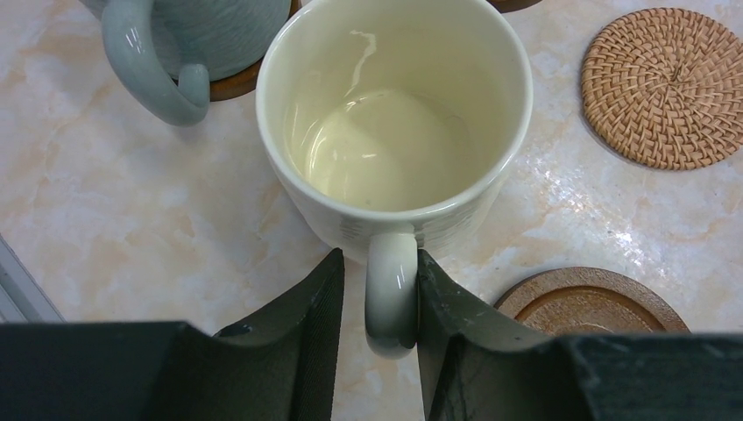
Cutting the print down the middle and keeping only the right piece, would you still have most of the grey mug?
no

Moving sideways, through which edge could the grey mug leave the frame only after the longer trip: right or left?
right

